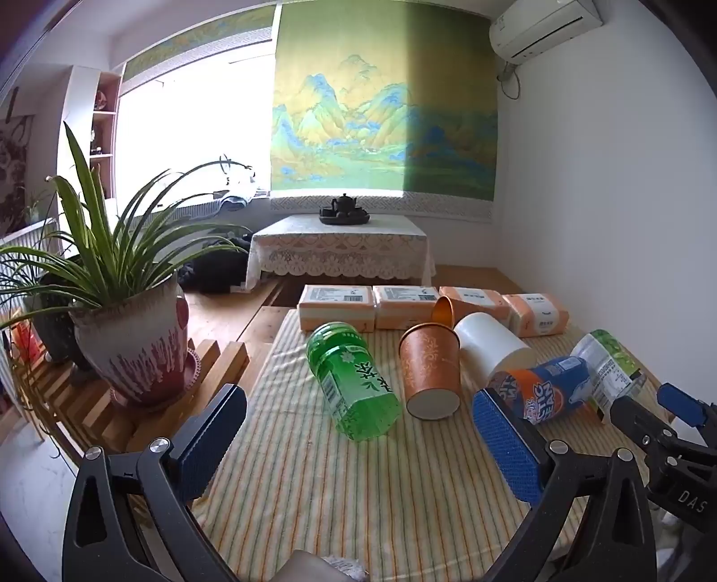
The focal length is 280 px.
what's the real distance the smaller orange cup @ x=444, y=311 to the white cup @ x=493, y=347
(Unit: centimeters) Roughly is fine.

13 centimetres.

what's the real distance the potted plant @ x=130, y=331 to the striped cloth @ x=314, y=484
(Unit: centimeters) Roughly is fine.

22 centimetres.

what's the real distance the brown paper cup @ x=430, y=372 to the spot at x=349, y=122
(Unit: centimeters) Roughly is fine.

167 centimetres.

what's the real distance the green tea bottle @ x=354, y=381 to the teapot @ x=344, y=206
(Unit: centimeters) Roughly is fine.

116 centimetres.

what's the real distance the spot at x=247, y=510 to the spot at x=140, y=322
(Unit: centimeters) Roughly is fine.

20 centimetres.

